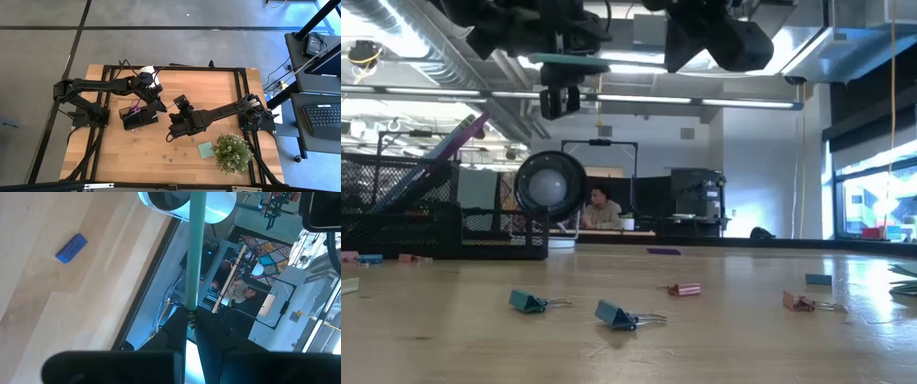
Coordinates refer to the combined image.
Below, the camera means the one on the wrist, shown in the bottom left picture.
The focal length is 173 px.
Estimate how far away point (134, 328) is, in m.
2.378
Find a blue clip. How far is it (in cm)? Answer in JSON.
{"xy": [70, 248], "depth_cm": 25.6}
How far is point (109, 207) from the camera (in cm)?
29.2
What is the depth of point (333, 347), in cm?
250.8
